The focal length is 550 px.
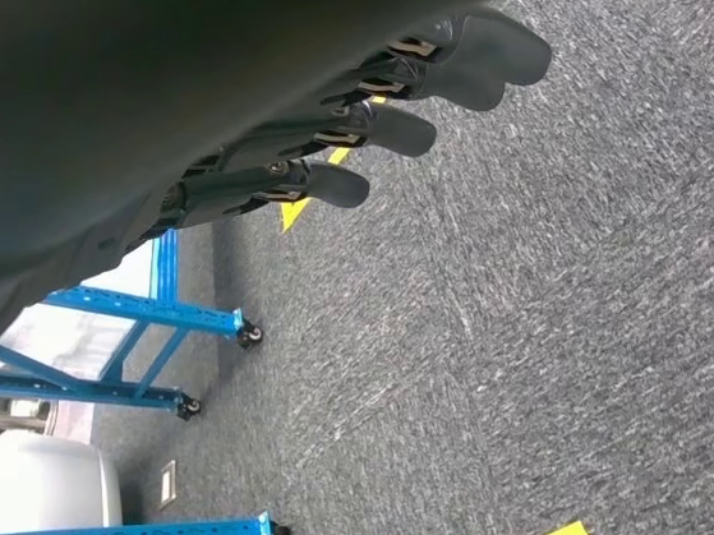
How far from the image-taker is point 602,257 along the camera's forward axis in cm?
50.5

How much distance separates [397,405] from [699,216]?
387mm

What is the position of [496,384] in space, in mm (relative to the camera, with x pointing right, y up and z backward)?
(145, -121, -560)

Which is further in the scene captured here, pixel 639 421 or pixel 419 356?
pixel 419 356

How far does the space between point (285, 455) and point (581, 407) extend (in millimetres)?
462

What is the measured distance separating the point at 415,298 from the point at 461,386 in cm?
13.4

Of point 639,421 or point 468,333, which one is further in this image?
point 468,333

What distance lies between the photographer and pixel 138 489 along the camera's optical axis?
113.4 cm

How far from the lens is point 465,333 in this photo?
61.0cm

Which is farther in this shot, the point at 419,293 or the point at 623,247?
the point at 419,293

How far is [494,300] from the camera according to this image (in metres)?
0.591

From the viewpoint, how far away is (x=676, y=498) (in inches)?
15.96

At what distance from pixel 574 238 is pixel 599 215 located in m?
0.034

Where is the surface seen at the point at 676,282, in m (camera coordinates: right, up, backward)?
(0.274, -0.014, -0.445)

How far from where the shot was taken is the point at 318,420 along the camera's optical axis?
768 millimetres

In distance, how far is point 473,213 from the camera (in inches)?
25.55

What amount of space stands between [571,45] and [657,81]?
127mm

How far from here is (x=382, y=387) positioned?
688 mm

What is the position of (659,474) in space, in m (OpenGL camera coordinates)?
(0.242, -0.166, -0.418)

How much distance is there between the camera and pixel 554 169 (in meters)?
0.573

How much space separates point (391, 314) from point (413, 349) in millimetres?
64
